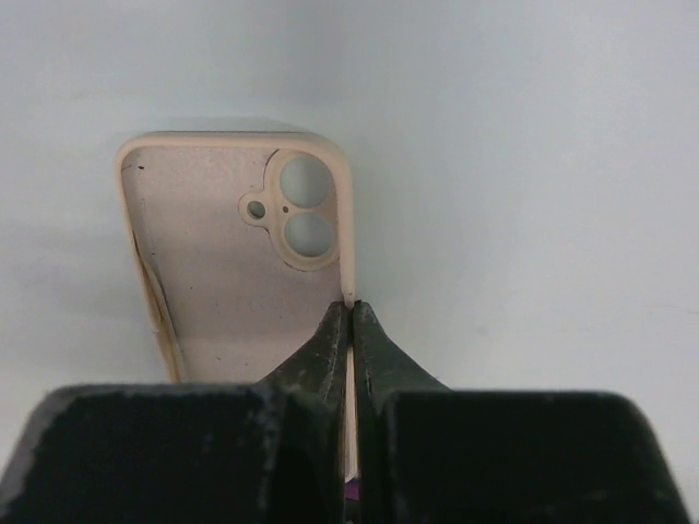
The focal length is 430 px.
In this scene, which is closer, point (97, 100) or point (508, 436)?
point (508, 436)

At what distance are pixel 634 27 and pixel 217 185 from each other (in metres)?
0.125

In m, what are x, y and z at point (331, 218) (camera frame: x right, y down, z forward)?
(-0.006, -0.014, 0.139)

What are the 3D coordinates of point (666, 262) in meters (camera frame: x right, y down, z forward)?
(0.101, 0.000, 0.135)

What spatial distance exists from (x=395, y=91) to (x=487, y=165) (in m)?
0.035

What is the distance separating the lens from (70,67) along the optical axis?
0.139m

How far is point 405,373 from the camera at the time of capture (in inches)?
3.32

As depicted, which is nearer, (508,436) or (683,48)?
(508,436)

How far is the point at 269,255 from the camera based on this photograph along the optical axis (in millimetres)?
148

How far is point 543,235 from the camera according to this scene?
0.439ft

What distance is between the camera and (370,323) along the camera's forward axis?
0.391ft

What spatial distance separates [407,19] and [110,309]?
159 millimetres

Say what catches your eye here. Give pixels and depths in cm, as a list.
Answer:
- beige rubbery phone case [224,284]: 15.7 cm

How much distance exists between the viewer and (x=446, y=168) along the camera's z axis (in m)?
0.129

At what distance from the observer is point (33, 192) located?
0.162 m

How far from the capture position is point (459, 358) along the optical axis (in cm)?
16.1

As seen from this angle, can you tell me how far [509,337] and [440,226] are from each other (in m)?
0.051

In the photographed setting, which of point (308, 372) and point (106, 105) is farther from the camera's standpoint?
point (106, 105)
